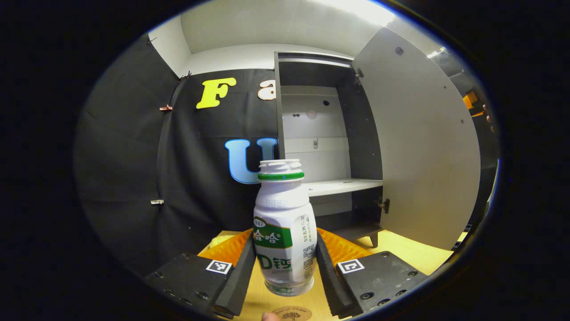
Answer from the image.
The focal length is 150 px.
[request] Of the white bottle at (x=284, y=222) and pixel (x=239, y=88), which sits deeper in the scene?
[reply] It's pixel (x=239, y=88).
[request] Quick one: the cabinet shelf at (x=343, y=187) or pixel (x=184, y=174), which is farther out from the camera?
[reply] I'd go with pixel (x=184, y=174).
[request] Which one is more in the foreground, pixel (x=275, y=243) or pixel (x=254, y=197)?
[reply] Pretty sure it's pixel (x=275, y=243).
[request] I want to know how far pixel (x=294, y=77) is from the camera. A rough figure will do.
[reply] That's 24 inches.
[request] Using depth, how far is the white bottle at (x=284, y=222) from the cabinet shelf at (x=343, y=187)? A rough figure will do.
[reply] 16 inches or so.
